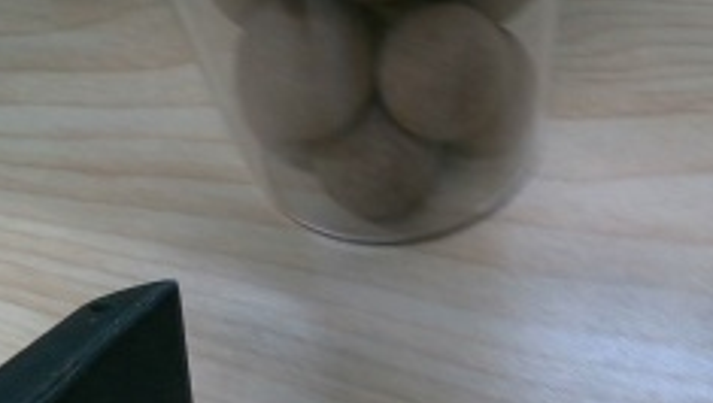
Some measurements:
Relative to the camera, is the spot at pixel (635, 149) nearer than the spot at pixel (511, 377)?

No.

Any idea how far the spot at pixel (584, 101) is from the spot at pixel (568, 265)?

They're about 3.9 cm apart.

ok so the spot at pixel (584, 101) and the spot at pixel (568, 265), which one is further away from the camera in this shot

The spot at pixel (584, 101) is farther.

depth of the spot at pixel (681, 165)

Roughly 12.2 cm.

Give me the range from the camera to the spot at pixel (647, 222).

Depth: 11.6 cm.

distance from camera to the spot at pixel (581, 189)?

It's roughly 12.3 cm from the lens.

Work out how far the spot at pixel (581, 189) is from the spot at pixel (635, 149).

I'd say 1.5 cm.

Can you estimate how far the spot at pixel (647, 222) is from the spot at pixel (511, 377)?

Looks like 3.9 cm.

